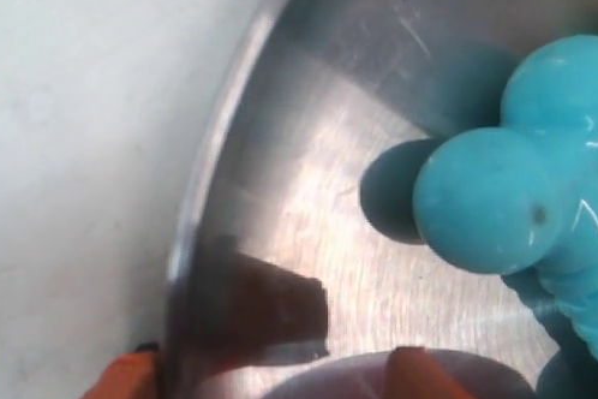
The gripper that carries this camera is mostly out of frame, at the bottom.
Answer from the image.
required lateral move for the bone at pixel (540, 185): right
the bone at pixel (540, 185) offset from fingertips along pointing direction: 0.4 in
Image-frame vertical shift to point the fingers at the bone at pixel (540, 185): up
